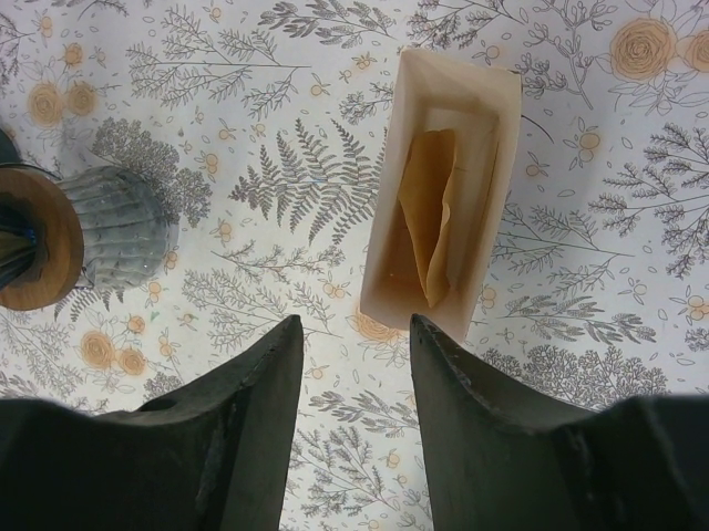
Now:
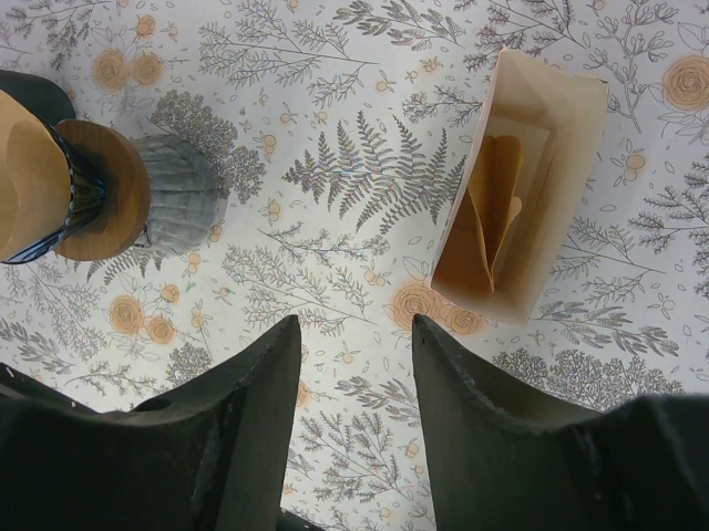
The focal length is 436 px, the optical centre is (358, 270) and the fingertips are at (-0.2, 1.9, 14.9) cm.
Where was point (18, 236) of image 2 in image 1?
out of view
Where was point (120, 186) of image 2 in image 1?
[49, 231]
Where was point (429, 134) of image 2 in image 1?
[370, 135]
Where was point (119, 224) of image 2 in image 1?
[54, 270]
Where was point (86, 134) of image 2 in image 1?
[9, 181]
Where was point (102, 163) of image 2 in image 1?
[28, 210]
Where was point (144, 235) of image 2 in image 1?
[84, 277]
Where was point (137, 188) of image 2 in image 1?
[66, 232]
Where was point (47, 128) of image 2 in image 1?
out of view
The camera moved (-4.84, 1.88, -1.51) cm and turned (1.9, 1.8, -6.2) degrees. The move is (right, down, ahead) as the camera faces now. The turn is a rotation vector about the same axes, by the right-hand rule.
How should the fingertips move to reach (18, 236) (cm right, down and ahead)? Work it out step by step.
Match in image 1: out of view, so can't triangulate
Depth ≈ 23.2 cm
Right of the camera ≈ -18.4 cm
Down from the camera ≈ -1.8 cm
From the fingertips = (right, down, depth) - fingertips = (-18.4, -1.8, 23.2) - (-0.2, 1.9, 14.9) = (-18.2, -3.7, 8.3) cm
Would the fingertips close on that exact spot? no
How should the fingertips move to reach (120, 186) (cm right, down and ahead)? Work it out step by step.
Match in image 1: (49, 231)
Lens distortion: small
Corrected for the turn = (49, 231) rotated by (-1.9, -1.8, 6.2) degrees = (35, 210)
Parallax in x = 35 - 120 = -85 px
Pixels from centre = 35 - 358 = -323 px
Depth = (focal length · move right - pixels from centre · move ahead) / parallax = (436 · (-4.84) - (-323) · (-1.51)) / (-85) = (-2110.24 - 487.73) / (-85) = -2597.97 / (-85) = 30.6 cm
Right of the camera ≈ -17.0 cm
Down from the camera ≈ -6.0 cm
From the fingertips = (right, down, depth) - fingertips = (-17.0, -6.0, 30.6) - (-0.2, 1.9, 14.9) = (-16.8, -7.9, 15.7) cm
Would the fingertips close on that exact spot? no
